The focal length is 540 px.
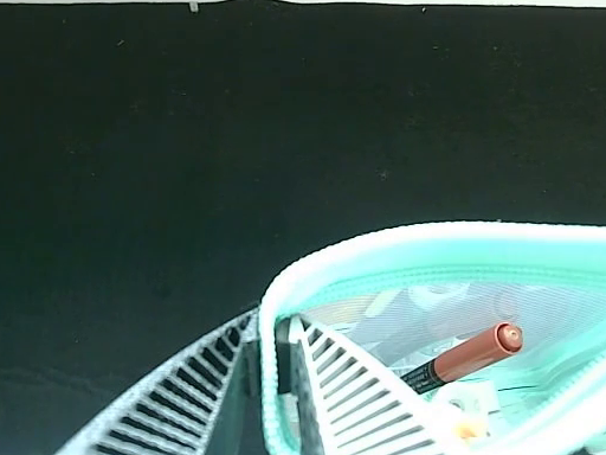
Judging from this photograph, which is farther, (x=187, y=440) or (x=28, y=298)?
(x=28, y=298)

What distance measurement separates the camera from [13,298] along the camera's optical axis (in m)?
0.28

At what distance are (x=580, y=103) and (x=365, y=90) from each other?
4.68 inches

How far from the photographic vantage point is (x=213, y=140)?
292 mm

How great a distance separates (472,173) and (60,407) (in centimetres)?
24.3

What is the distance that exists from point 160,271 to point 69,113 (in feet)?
0.33

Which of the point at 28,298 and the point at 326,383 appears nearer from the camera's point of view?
the point at 326,383

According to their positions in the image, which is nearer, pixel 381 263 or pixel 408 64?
pixel 381 263

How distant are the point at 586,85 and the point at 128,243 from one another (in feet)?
0.86

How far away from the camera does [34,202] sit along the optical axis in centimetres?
28.6

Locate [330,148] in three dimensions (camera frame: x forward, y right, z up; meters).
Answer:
(0.292, 0.015, 0.043)

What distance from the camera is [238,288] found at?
0.910 ft

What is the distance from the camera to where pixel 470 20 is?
1.012 feet

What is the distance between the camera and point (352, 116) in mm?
296

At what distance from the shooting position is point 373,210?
0.29m

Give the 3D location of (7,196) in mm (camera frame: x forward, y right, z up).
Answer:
(287, -156, 16)

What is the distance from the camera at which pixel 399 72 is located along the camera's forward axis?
0.988 ft
